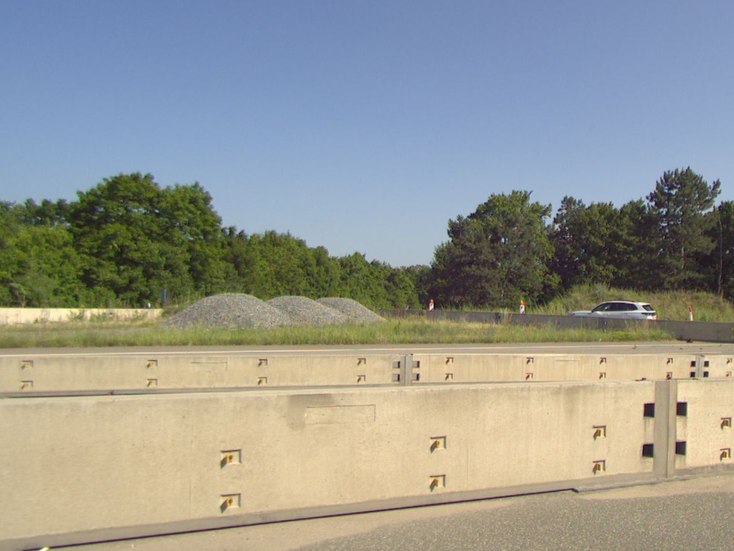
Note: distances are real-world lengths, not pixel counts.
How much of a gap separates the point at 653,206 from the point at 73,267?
44.2 m

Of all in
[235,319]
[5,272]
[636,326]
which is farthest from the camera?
[5,272]

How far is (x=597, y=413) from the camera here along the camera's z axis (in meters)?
5.24

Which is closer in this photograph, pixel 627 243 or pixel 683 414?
pixel 683 414

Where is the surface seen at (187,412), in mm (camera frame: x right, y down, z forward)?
(-1140, 851, 4269)

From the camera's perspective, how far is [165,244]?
2074 inches

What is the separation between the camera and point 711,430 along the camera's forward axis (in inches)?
219

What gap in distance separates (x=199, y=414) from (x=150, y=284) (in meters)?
49.9

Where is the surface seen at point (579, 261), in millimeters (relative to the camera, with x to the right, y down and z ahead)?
(19444, -1250, 56793)

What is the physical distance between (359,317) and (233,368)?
1644cm

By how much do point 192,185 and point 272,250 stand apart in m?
20.1

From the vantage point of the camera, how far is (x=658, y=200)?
166ft

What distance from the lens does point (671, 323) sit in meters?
27.1

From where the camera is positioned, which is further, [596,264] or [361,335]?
[596,264]

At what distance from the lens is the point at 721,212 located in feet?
168

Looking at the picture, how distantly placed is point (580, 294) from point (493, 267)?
466 inches

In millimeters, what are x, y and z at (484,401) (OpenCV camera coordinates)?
(916, 949, 4909)

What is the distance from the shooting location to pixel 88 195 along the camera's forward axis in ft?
179

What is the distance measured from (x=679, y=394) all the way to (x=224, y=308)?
2000cm

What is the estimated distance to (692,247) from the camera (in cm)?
5107

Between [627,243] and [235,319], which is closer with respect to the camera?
[235,319]

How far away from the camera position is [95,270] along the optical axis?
50864mm

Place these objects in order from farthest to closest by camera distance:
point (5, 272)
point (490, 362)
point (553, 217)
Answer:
point (553, 217) > point (5, 272) > point (490, 362)
